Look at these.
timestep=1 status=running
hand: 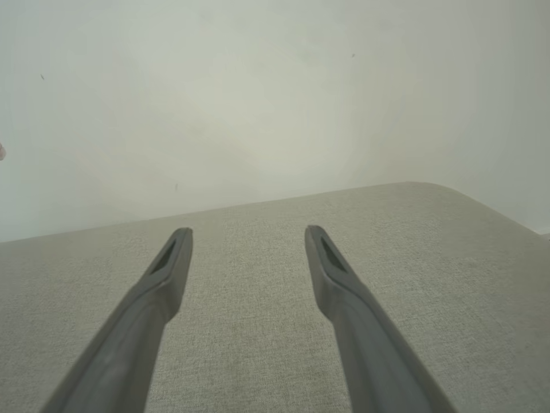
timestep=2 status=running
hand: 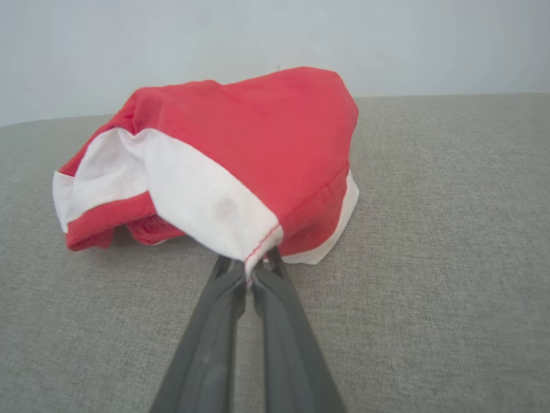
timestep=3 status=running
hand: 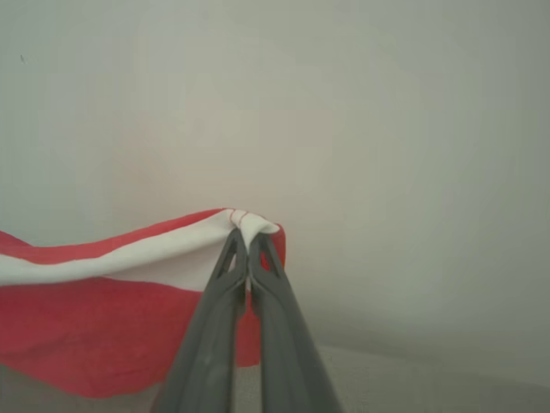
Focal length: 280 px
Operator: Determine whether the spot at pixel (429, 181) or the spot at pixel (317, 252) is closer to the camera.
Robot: spot at pixel (429, 181)
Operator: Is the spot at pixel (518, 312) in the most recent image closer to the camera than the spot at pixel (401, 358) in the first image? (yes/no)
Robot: no
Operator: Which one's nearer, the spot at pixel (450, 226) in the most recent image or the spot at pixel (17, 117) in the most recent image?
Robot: spot at pixel (450, 226) in the most recent image
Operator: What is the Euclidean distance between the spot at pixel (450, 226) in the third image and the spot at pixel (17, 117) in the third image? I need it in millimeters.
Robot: 581
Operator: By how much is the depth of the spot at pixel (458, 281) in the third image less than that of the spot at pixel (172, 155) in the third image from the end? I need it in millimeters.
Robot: 258
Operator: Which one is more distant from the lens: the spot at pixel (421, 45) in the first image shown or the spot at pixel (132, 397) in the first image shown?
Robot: spot at pixel (421, 45) in the first image shown
